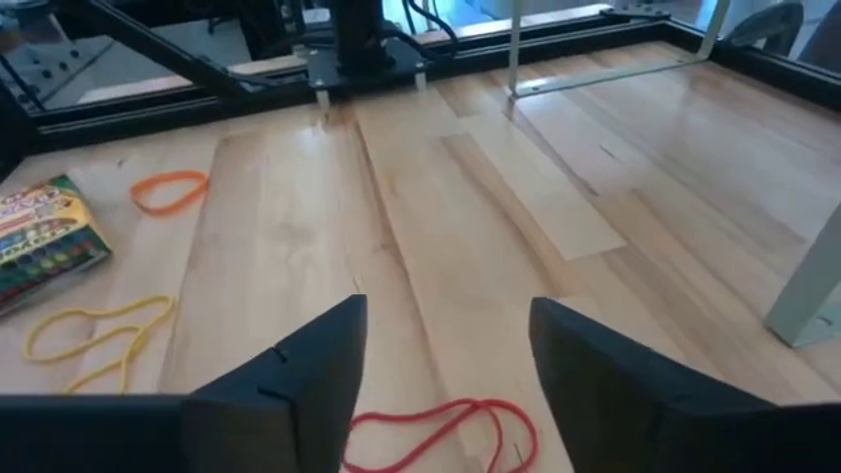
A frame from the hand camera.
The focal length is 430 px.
you're the gripper. is the crayon box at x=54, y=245 less than 0.73m from your fingertips? Yes or no?
=> Yes
